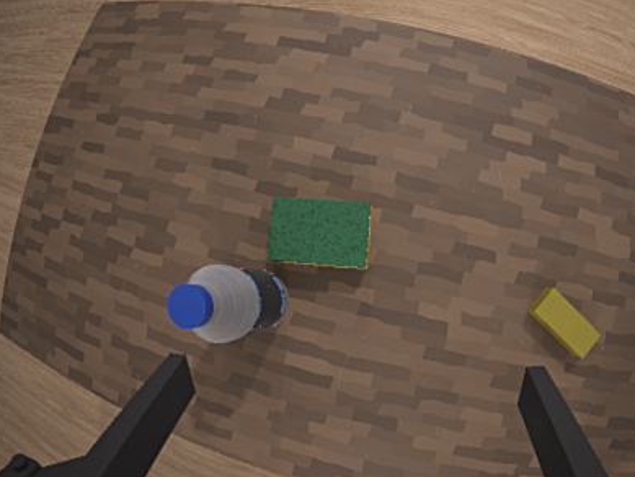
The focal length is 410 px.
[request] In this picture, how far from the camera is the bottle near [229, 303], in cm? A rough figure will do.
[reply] 29
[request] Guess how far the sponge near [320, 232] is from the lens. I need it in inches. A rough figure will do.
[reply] 15
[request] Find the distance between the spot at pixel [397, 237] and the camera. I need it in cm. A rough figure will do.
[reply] 40
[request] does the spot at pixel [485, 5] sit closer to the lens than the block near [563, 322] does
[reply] nope
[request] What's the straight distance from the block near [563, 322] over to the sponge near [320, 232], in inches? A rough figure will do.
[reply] 10
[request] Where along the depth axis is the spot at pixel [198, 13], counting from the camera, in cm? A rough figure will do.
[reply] 48
